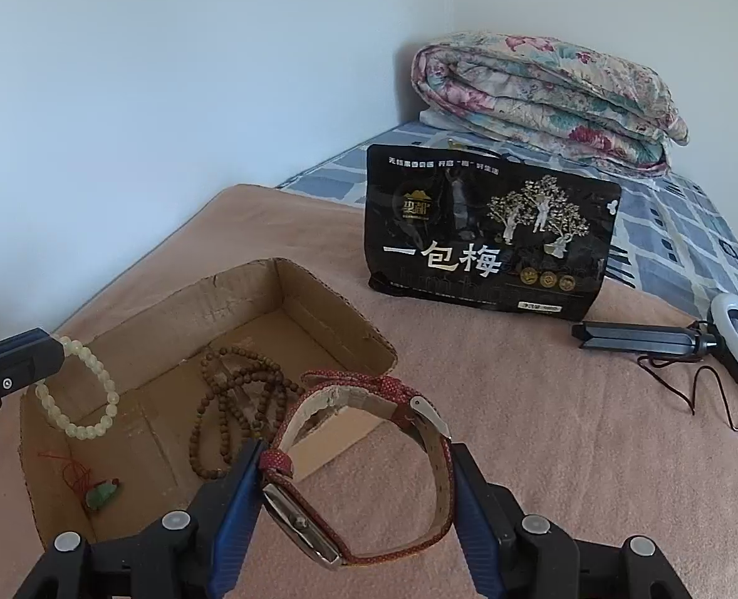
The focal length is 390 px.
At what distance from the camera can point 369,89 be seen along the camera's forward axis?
851 mm

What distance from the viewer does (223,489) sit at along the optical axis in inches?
3.30

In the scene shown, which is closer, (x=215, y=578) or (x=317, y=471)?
(x=215, y=578)

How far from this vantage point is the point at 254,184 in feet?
1.870

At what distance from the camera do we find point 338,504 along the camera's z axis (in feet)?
0.737

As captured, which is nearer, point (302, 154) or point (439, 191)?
point (439, 191)

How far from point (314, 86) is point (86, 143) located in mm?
467

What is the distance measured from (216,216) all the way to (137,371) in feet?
0.968

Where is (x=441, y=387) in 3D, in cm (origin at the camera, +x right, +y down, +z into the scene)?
(5.9, 7.0, 30.2)

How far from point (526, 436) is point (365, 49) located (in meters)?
0.873

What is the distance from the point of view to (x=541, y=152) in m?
0.890

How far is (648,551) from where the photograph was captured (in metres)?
0.054

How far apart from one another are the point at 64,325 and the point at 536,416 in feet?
1.655

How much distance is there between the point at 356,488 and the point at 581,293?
0.276m

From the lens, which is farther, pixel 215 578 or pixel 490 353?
pixel 490 353

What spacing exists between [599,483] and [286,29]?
2.517 feet

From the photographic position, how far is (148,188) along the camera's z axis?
44.5cm

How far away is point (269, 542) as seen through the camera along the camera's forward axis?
0.659 feet

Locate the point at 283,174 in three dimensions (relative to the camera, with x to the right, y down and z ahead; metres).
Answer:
(-0.158, -0.239, 0.691)

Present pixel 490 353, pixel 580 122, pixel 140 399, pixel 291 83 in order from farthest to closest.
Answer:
pixel 580 122 → pixel 291 83 → pixel 490 353 → pixel 140 399

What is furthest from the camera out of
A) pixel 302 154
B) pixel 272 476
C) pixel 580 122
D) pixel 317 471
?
pixel 580 122

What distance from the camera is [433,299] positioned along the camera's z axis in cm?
38.9

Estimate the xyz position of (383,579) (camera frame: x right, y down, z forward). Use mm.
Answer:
(10, 165, 184)
